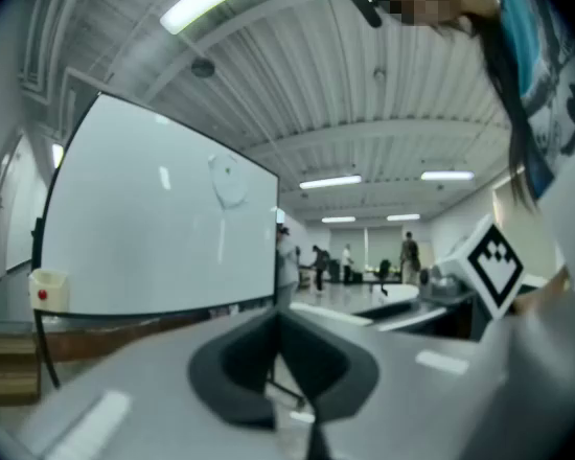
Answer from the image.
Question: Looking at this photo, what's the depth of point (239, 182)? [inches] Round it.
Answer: 35 in

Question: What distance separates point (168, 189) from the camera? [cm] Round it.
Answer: 57 cm

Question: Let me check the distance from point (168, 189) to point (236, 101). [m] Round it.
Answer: 1.81 m

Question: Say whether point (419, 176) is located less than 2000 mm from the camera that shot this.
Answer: nope

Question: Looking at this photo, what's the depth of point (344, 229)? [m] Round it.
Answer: 5.67 m

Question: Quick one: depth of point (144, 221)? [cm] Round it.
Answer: 48 cm

